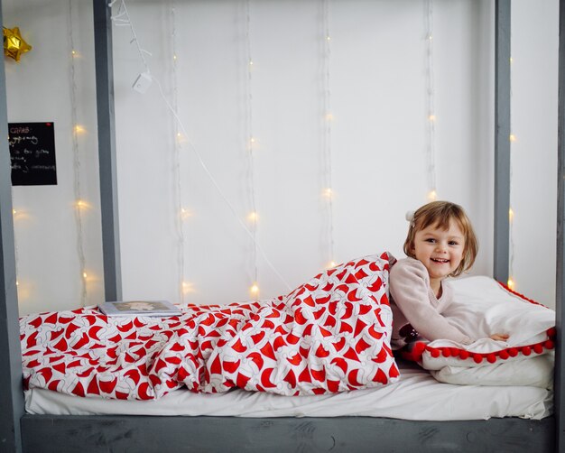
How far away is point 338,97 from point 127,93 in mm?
1048

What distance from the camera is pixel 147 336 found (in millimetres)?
1608

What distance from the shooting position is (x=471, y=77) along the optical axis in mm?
2287

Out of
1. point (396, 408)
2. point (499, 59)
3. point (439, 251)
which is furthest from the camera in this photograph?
point (499, 59)

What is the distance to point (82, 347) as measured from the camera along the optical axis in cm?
154

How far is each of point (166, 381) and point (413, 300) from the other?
74 cm

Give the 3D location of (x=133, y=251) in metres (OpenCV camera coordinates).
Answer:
(-0.76, 0.13, 2.42)

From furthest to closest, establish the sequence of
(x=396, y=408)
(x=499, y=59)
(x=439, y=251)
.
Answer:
1. (x=499, y=59)
2. (x=439, y=251)
3. (x=396, y=408)

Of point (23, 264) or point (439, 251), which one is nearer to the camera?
point (439, 251)

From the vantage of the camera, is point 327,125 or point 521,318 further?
point 327,125

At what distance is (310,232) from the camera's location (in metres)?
2.37

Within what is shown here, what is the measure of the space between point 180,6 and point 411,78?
1183mm

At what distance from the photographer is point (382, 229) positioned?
2.36 m

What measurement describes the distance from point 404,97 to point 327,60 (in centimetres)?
42

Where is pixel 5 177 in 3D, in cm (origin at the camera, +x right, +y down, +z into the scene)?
(-73, -13, 124)

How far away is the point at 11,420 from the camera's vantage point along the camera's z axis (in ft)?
4.18

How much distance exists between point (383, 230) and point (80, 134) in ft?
5.24

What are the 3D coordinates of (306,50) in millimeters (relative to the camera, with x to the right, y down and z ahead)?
(117, -859, 2314)

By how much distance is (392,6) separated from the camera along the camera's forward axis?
2.29 meters

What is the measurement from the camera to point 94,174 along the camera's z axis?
2.40m

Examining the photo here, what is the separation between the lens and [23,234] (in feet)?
7.97

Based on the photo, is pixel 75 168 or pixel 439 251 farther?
pixel 75 168

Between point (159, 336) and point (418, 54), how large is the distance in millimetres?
1764
